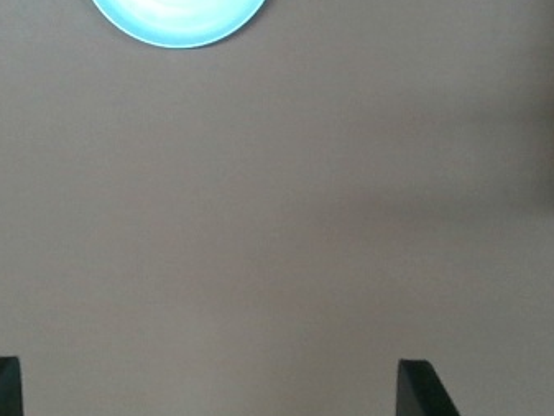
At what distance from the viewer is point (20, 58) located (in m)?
0.589

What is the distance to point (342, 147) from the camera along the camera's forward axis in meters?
0.612

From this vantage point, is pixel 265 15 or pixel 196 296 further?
pixel 196 296

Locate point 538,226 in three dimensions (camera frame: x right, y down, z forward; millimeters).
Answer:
(254, 17, 634)

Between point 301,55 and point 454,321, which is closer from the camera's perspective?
point 301,55

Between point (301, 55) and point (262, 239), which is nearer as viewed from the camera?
point (301, 55)

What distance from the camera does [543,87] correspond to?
59.8 centimetres

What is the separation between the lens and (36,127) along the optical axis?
0.607 metres

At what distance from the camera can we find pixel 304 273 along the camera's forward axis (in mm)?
647

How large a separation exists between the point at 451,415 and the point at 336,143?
493mm

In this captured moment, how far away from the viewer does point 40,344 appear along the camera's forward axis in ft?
2.191

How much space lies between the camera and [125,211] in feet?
2.065

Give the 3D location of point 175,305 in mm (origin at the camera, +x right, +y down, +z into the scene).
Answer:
(-104, 98, 656)

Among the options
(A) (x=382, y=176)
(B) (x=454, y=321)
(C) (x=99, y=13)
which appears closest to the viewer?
(C) (x=99, y=13)

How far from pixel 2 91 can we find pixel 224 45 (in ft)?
0.723

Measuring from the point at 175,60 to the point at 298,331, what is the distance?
0.298m

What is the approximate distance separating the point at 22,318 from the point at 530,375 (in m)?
0.526

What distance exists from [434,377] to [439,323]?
1.759 ft

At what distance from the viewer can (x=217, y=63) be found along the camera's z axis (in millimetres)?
591

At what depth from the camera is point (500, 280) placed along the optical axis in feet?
2.127

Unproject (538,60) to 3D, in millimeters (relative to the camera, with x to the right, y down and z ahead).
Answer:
(242, -138, 591)

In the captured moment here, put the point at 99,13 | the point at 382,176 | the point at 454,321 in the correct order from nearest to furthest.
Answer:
the point at 99,13, the point at 382,176, the point at 454,321

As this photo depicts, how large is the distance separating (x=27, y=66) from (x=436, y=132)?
0.396m
